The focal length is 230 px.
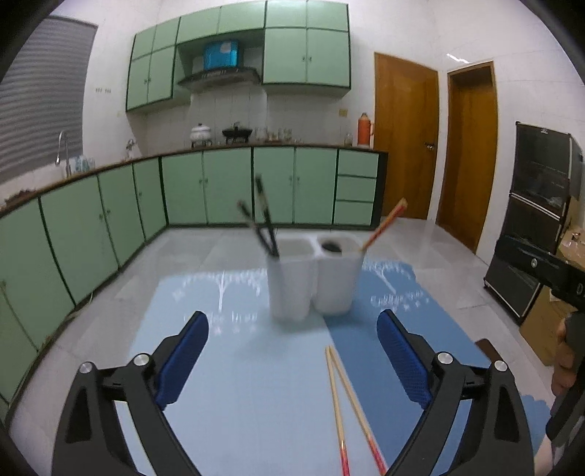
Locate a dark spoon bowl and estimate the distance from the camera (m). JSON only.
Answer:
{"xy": [331, 247], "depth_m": 0.328}

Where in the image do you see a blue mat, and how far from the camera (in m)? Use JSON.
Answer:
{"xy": [256, 385], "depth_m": 0.246}

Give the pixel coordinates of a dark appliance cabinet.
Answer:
(541, 205)

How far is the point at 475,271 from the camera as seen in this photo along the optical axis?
1.415 m

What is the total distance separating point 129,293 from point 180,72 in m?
2.138

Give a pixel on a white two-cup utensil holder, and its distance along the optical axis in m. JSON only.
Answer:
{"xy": [311, 278], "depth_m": 0.327}

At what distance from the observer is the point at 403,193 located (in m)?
2.424

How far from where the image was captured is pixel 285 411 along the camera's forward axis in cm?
21.4

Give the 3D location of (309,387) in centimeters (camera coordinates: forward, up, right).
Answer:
(24.6, -17.6, 2.2)

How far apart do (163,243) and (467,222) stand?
10.334 ft

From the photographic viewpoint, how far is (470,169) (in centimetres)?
182.5

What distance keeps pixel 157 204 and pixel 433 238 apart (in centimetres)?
277.4

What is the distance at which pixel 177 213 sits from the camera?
2.008 m

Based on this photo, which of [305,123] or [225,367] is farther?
[305,123]

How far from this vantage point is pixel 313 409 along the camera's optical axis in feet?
0.710

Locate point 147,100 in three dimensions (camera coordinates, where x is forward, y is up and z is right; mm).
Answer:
(1540, 1505, -1464)

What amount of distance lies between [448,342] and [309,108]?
2386 millimetres

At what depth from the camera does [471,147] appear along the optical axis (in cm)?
172.5

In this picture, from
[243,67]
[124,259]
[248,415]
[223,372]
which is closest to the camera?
[248,415]

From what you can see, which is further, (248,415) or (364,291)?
(364,291)

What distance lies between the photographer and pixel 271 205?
6.484 feet
